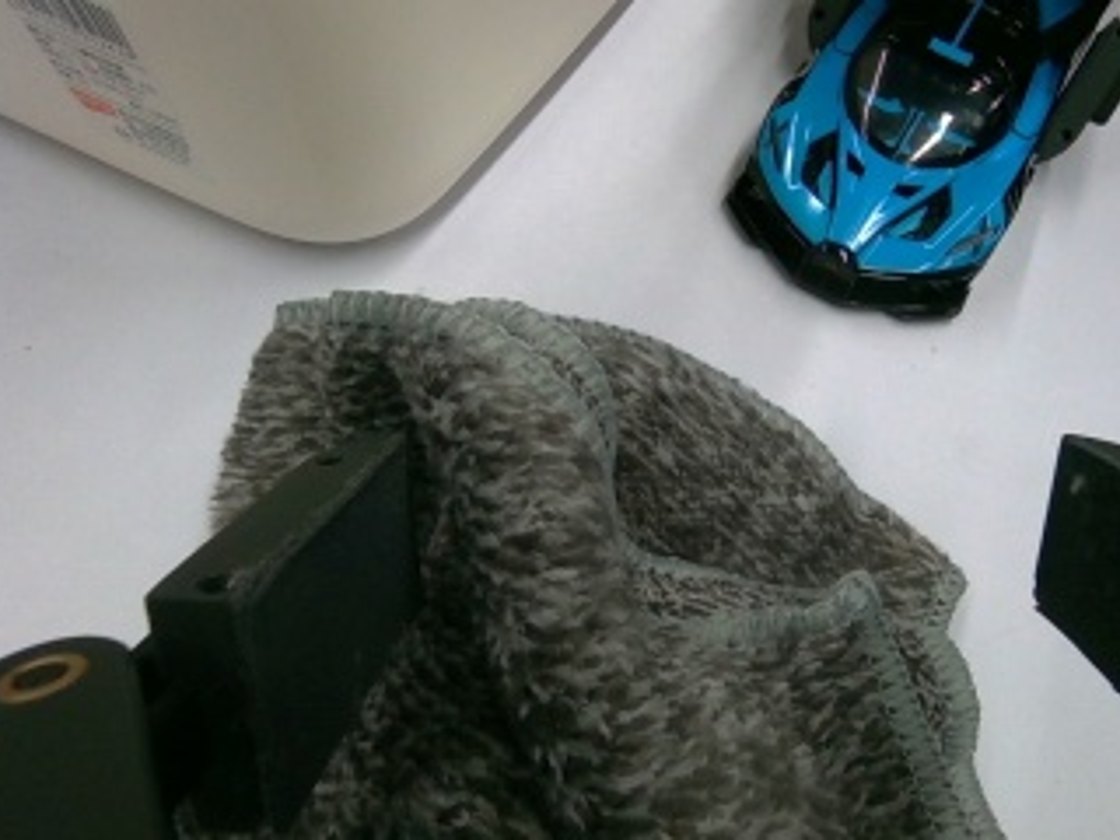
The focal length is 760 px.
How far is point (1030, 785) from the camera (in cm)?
14.4
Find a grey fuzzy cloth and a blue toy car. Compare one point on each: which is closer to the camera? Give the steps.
Grey fuzzy cloth: at (673, 673), depth ≈ 9.0 cm
Blue toy car: at (876, 194), depth ≈ 18.5 cm
Compare the depths: 9.0 < 18.5
Closer: grey fuzzy cloth
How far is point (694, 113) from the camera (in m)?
0.221
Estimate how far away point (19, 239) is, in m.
0.176
